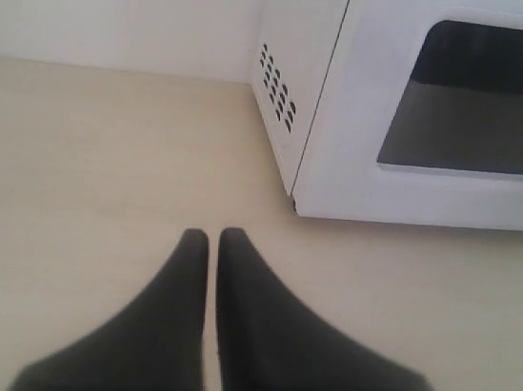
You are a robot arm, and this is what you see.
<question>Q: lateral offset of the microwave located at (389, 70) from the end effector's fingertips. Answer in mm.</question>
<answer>To be in line with the microwave located at (389, 70), the fingertips should slide 113 mm to the right.</answer>
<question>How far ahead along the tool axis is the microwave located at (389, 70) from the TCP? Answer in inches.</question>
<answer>In the pointing direction, the distance still to close between the jaws and the microwave located at (389, 70) is 9 in.</answer>
